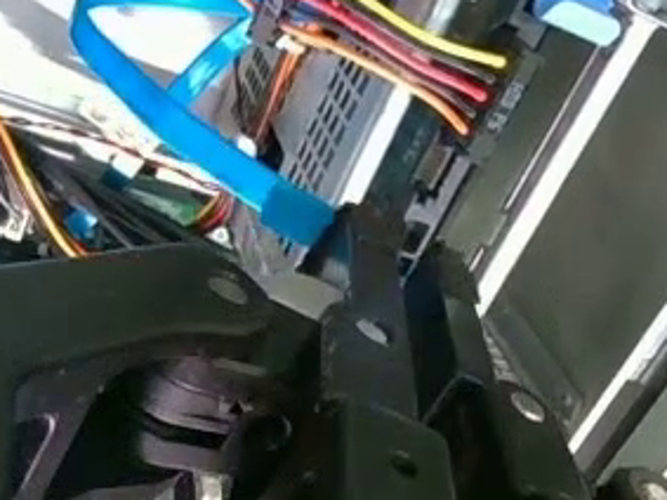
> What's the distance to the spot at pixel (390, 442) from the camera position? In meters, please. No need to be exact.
0.09 m.
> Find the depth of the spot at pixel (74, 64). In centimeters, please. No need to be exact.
Its depth is about 33 cm.
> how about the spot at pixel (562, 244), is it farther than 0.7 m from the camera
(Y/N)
N
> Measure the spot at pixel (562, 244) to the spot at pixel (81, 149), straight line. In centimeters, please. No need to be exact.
Around 15 cm, point to point.
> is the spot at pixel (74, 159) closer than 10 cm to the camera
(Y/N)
N
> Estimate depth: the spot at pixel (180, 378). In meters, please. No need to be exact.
The camera is 0.11 m from the spot at pixel (180, 378).
